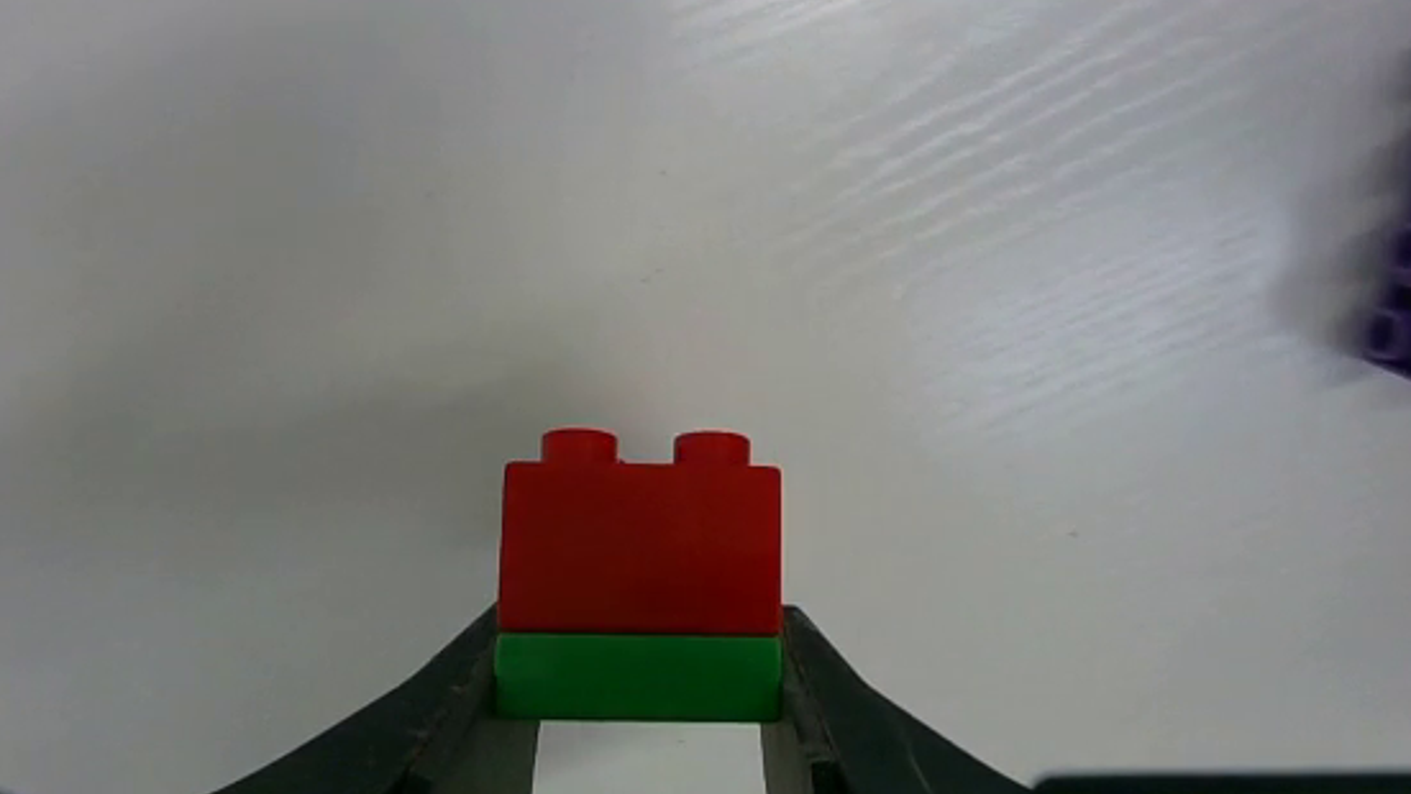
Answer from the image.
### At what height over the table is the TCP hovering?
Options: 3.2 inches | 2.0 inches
2.0 inches

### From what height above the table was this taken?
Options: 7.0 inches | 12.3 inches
7.0 inches

